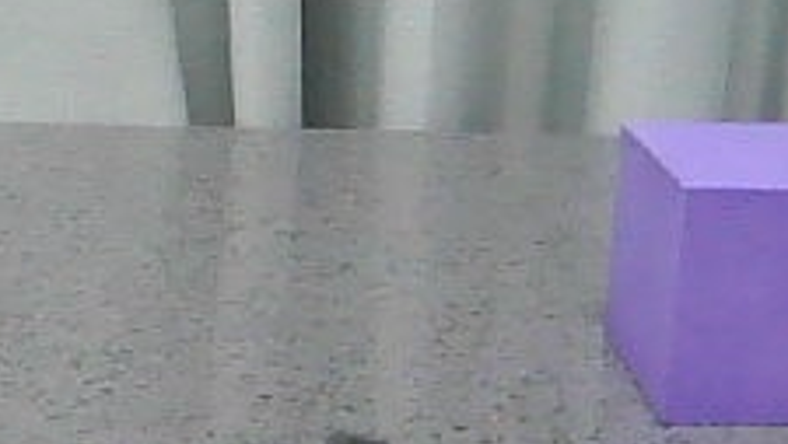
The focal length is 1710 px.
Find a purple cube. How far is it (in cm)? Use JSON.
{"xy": [772, 242], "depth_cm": 39.9}
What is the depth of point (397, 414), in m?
0.414
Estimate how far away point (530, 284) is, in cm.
50.3
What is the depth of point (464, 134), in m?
0.667
